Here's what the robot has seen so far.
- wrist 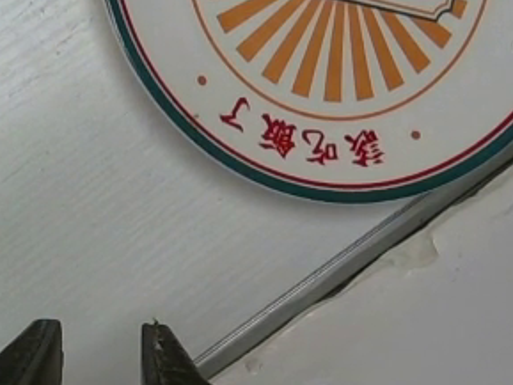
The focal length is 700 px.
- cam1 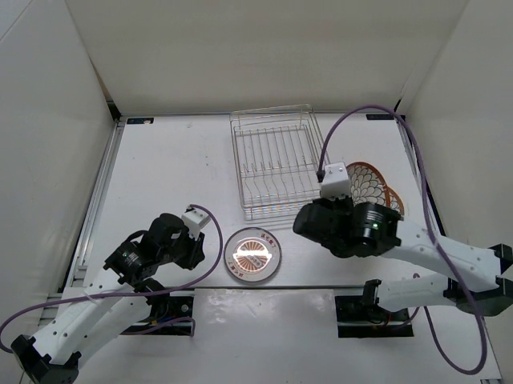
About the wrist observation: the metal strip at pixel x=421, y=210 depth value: 27 cm
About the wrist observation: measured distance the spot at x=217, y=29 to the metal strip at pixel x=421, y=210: 10 cm
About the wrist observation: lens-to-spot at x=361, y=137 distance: 26 cm
